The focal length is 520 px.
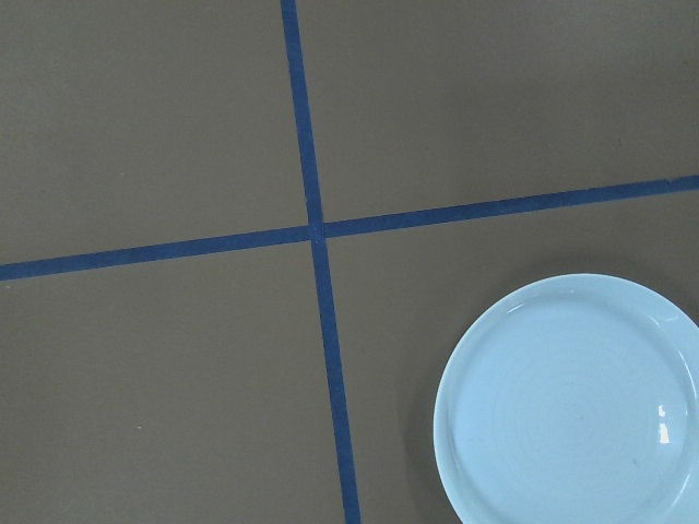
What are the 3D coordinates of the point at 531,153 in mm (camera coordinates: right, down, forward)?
(127, -83, 361)

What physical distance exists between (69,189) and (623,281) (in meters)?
0.380

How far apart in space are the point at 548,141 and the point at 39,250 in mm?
362

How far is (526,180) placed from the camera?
360 mm

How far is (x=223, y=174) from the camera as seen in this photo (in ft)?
1.175

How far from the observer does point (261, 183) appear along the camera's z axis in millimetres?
358

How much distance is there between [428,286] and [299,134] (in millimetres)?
139

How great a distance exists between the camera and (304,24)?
36.1 cm

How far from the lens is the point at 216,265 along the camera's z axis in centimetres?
35.5

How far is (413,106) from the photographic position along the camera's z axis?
0.361 meters

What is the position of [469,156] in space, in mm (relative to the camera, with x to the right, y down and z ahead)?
(84, -80, 360)

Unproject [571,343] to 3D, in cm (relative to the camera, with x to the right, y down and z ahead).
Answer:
(15.0, 4.9, 34.7)

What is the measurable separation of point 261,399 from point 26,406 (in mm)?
160

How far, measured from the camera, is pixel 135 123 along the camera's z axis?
0.359 meters

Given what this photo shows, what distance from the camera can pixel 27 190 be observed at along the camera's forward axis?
35.6 centimetres

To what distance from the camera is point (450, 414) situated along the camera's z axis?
1.130 ft

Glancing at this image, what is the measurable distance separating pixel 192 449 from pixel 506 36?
1.179 feet

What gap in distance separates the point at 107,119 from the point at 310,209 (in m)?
0.155
